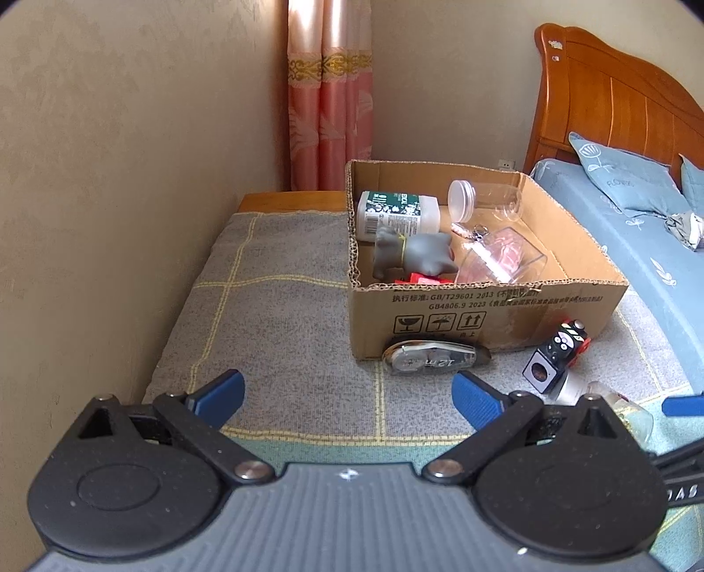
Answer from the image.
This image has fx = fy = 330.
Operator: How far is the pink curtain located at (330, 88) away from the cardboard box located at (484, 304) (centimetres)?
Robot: 57.7
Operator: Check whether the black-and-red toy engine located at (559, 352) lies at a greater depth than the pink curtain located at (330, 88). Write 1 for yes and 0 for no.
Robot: 0
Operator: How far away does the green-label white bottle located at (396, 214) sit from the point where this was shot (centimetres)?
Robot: 31.0
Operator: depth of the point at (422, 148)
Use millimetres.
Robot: 1287
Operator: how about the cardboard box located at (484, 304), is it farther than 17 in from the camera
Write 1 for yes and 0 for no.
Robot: 0
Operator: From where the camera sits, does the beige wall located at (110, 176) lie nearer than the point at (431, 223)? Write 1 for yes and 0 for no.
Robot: 1
